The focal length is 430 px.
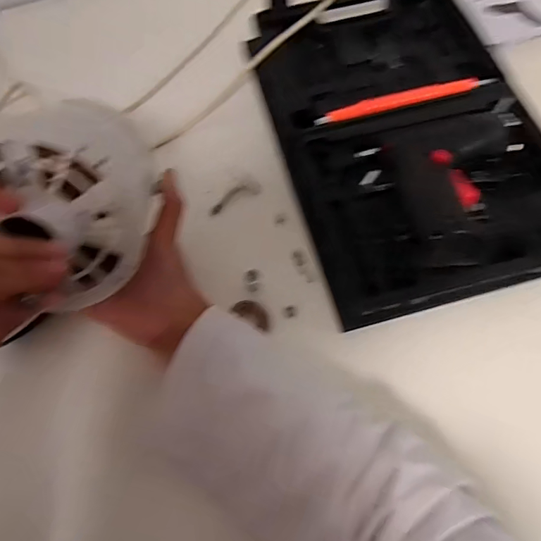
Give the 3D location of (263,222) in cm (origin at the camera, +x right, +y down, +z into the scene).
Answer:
(-0.7, -4.3, 38.8)

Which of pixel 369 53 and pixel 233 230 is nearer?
pixel 233 230

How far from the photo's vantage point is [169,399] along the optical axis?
0.308 m

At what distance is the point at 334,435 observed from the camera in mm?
262

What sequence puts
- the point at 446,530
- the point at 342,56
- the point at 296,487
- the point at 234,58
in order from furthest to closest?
1. the point at 234,58
2. the point at 342,56
3. the point at 296,487
4. the point at 446,530

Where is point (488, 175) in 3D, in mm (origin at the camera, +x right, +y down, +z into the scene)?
(187, -81, 371)

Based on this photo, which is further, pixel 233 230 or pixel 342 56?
pixel 342 56

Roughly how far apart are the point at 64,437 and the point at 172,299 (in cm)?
12.8

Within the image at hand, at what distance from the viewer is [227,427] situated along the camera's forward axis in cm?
29.0

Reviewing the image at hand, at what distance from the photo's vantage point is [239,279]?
36.0 centimetres

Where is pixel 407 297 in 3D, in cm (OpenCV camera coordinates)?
(10.5, 2.1, 33.1)

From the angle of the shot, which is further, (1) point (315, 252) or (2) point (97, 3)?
(2) point (97, 3)

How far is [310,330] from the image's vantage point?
0.351 m

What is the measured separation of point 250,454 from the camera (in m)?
0.280

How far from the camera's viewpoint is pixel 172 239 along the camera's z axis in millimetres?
320

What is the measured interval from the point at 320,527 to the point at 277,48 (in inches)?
15.78

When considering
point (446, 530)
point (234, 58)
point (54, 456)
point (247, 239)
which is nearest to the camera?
point (446, 530)

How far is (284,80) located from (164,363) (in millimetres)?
288

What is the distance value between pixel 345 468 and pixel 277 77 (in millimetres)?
349

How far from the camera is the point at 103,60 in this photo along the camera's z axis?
533mm

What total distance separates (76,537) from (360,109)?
41.3 cm

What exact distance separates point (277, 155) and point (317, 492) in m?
0.293

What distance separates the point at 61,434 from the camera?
318 mm
